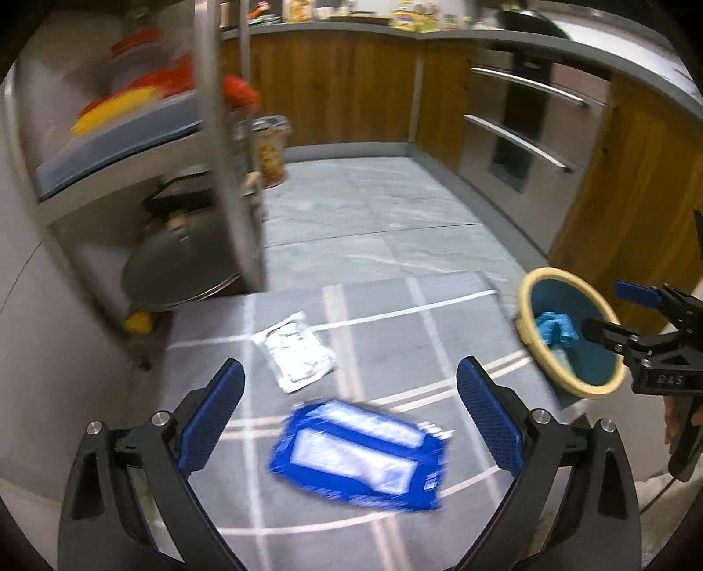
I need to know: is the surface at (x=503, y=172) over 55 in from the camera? No.
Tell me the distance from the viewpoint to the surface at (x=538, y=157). I'd estimate 618 mm.
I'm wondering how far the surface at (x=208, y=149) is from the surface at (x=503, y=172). Best guess: 942 mm.
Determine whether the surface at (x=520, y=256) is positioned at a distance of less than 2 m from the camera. Yes.
